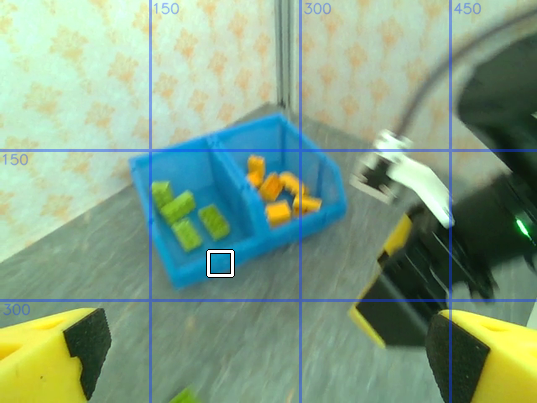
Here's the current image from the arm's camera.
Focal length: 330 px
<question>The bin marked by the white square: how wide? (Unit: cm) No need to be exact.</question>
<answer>31</answer>
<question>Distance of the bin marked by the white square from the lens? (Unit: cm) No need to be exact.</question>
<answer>50</answer>
